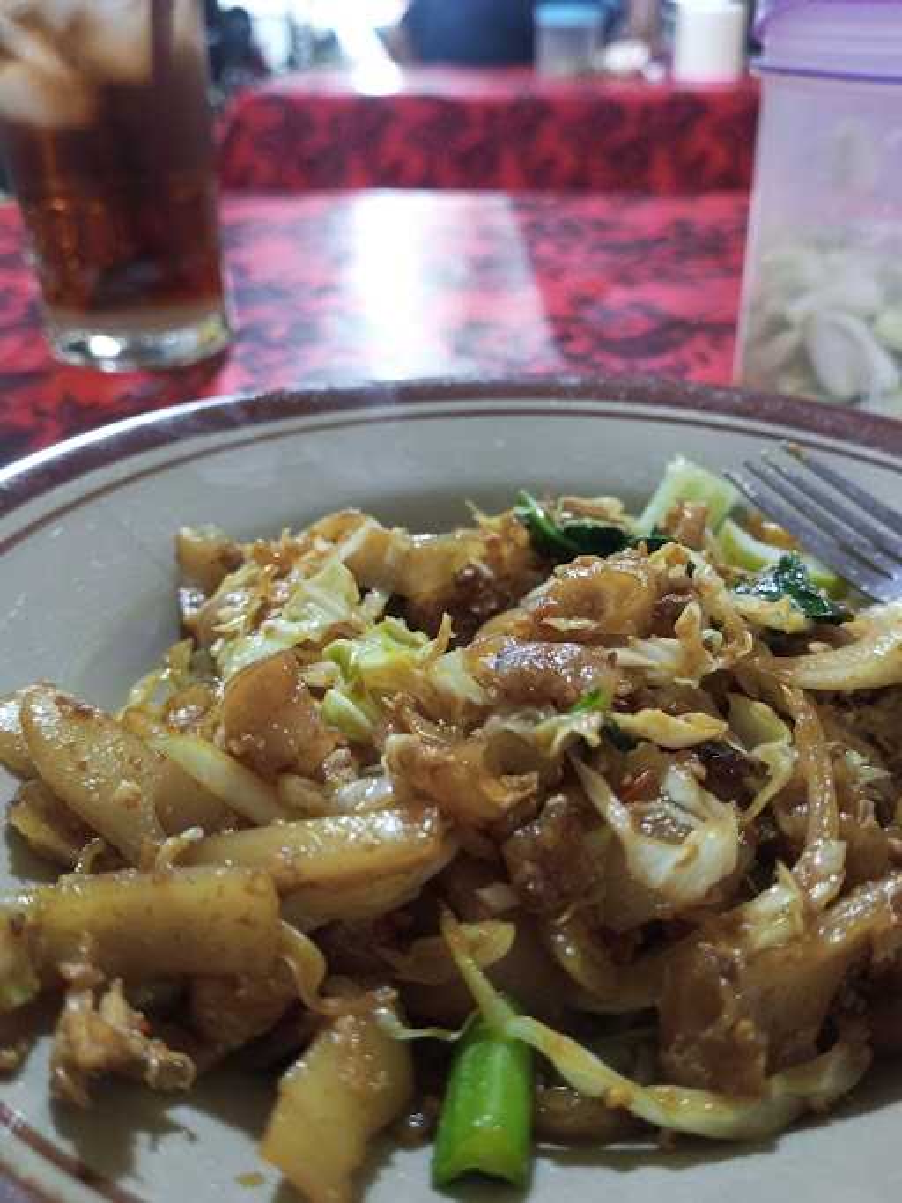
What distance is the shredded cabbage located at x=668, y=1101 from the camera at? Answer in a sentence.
Relative to the camera, the shredded cabbage located at x=668, y=1101 sits at a depth of 29.6 cm.
